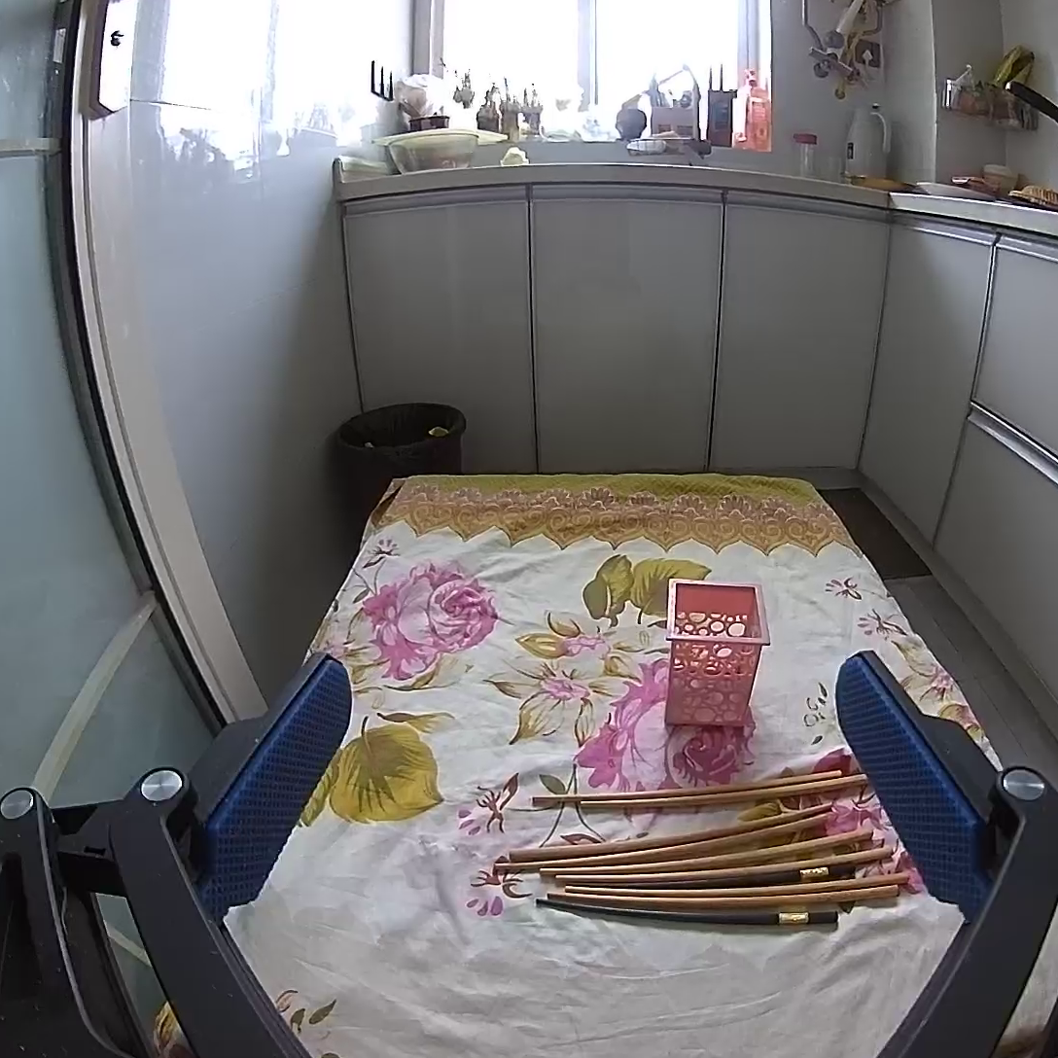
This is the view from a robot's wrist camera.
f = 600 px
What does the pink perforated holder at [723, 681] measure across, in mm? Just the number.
68
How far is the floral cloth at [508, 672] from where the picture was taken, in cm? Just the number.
53.1
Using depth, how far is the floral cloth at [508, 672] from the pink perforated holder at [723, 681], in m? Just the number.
0.199
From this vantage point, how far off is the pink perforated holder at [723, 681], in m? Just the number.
0.450
